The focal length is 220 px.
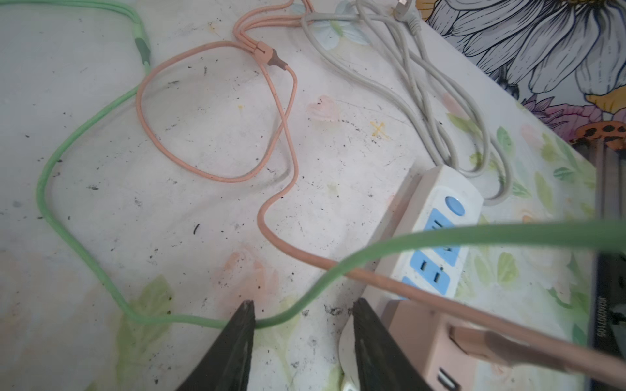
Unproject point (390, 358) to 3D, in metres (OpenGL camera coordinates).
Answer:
(0.025, -0.046, -0.064)

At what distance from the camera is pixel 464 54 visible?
16.55 inches

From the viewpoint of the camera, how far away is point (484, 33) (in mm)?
387

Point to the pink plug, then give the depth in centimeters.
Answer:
(420, 335), 10.9 centimeters

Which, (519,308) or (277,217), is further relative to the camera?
(519,308)

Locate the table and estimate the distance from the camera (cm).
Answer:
(170, 220), 16.0 cm

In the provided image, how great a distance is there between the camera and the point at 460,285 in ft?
0.663

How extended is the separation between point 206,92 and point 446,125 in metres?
0.284

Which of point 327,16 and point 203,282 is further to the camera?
point 327,16

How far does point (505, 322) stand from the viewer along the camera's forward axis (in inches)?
2.68

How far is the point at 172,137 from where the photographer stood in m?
0.183

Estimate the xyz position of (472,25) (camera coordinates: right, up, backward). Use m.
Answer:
(0.298, 0.271, -0.390)

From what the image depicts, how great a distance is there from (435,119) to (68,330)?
37.4 cm

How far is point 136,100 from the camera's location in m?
0.186

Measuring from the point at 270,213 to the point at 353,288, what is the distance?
0.087 m

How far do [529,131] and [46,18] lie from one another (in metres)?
0.580

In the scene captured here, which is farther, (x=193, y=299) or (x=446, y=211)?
(x=446, y=211)

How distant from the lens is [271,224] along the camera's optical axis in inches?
7.00

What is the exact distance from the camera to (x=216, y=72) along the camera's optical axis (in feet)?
0.718
